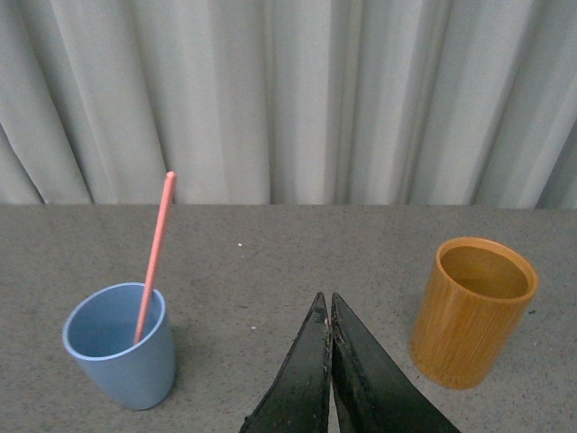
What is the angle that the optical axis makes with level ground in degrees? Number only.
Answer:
35
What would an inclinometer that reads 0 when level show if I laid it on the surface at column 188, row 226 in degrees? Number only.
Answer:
0
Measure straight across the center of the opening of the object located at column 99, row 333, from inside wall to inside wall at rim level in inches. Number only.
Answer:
2.8
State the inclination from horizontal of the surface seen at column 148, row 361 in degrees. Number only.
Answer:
83
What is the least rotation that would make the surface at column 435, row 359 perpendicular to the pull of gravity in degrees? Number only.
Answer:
89
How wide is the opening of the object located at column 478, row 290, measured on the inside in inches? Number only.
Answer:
3.0
